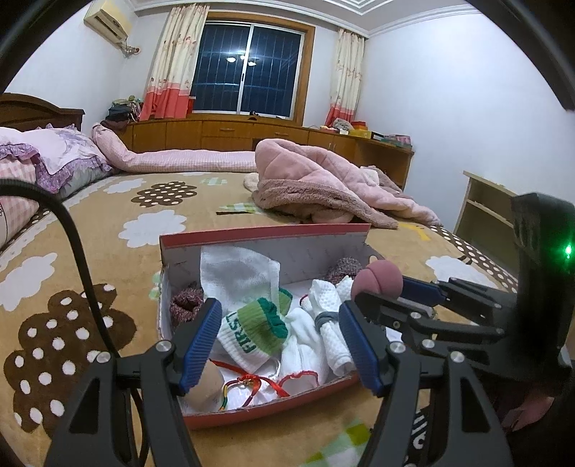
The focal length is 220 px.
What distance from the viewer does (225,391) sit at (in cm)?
15.3

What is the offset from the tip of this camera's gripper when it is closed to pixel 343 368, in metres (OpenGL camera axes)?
(0.048, -0.055, -0.009)

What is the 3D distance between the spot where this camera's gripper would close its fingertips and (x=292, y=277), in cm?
16.8

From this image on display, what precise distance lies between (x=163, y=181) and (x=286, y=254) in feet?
2.31

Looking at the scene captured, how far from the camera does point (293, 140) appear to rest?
221.4cm

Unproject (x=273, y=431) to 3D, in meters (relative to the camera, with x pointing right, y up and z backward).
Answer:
(-0.004, -0.149, -0.130)

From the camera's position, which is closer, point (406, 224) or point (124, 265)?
point (124, 265)

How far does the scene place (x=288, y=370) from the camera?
15.8 centimetres

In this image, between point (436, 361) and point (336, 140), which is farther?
point (336, 140)

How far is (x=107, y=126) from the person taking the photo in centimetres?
153.5

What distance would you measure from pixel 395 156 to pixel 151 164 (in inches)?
84.44

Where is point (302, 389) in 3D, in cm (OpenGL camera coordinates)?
(1.9, -11.4, -14.7)

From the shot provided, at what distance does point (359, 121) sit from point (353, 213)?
2.54 meters

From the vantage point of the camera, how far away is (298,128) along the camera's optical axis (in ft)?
7.08

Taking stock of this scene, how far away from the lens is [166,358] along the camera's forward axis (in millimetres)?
66

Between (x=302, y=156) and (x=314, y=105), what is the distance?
8.154ft

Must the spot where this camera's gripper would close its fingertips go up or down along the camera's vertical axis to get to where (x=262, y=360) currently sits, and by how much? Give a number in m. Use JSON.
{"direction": "down", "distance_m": 0.068}

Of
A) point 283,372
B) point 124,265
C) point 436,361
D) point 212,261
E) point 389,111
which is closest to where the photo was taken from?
point 436,361

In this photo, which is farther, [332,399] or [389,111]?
[389,111]

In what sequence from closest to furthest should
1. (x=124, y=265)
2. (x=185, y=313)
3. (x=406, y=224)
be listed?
1. (x=185, y=313)
2. (x=124, y=265)
3. (x=406, y=224)

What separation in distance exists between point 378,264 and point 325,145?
239.4 centimetres

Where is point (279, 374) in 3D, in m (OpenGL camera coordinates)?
(0.001, -0.112, -0.168)

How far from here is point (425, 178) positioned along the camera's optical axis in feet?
5.21

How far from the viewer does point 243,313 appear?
18.0 cm

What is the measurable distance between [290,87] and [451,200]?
2.36m

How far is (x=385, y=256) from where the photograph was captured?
1.325 feet

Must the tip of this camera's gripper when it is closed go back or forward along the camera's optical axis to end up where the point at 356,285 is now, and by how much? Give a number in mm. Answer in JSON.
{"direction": "forward", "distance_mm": 27}
